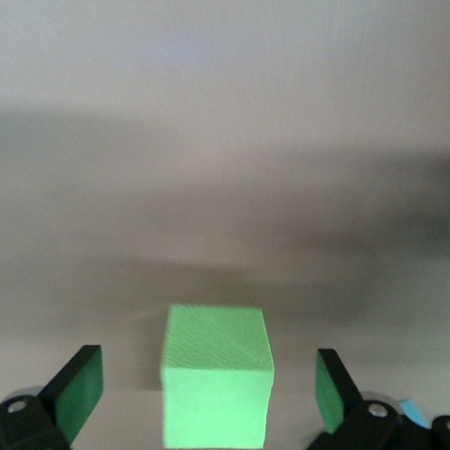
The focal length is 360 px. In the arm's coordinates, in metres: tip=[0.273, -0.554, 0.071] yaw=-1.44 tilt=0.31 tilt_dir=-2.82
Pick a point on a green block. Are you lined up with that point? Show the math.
Green block: pixel (217, 386)
Spot straight below the gripper: (209, 349)
Gap right in the picture ~ 0.003 m
Gap up in the picture ~ -0.015 m
Picture right, in the arm's axes = (cos(yaw), sin(yaw)) = (cos(-1.44), sin(-1.44)) = (0.130, -0.991)
Picture up, in the arm's axes = (-sin(yaw), cos(yaw)) = (0.991, 0.130)
Move = gap right * picture right + gap up * picture up = 0.003 * (0.130, -0.991) + (-0.015) * (0.991, 0.130) = (-0.014, -0.005) m
Goal = tip + move = (0.273, -0.554) + (-0.014, -0.005) = (0.259, -0.559) m
Length of the move = sqrt((-0.014)**2 + (-0.005)**2) = 0.015 m
Lined up (within 0.02 m)? 0.015 < 0.02, so yes
